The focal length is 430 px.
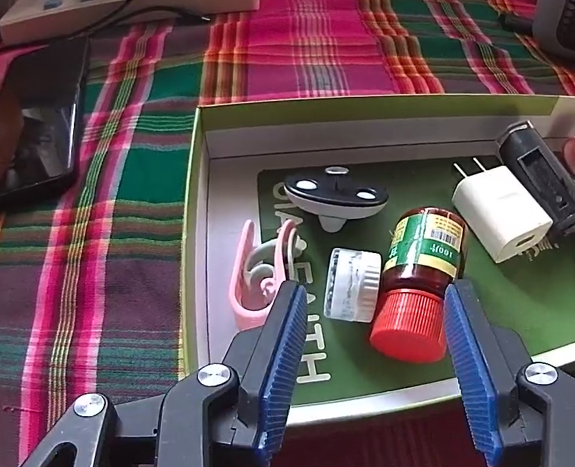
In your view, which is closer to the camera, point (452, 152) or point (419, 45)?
point (452, 152)

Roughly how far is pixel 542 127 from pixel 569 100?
2.5 cm

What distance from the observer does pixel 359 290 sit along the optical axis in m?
0.151

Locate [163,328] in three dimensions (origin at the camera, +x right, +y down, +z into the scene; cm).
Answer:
(-5.4, 4.1, 17.5)

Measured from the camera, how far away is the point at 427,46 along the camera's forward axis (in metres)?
0.294

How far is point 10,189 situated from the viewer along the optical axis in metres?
0.207

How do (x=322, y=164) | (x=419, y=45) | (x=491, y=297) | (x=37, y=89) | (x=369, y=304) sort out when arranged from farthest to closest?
(x=419, y=45), (x=37, y=89), (x=322, y=164), (x=491, y=297), (x=369, y=304)

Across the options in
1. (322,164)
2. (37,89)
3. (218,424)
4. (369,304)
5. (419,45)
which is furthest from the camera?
(419,45)

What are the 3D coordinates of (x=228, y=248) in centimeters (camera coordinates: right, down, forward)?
(-2.7, 0.7, 19.3)

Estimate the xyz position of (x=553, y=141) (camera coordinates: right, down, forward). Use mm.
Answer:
(166, -56, 227)

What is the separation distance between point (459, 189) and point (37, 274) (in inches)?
8.35

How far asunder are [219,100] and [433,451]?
0.223m

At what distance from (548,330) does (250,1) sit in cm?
32.3

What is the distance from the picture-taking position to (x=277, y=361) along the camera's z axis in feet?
0.303

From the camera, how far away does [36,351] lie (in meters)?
0.167

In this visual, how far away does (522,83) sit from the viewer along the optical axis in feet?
0.895

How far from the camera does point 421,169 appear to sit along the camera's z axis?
0.716ft

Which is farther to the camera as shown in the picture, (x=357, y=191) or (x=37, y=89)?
(x=37, y=89)

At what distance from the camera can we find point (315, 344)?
0.542 feet

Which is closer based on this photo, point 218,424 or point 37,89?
point 218,424

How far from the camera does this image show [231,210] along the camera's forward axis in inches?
8.09

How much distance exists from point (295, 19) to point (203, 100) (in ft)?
0.403

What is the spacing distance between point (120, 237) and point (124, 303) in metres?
0.034
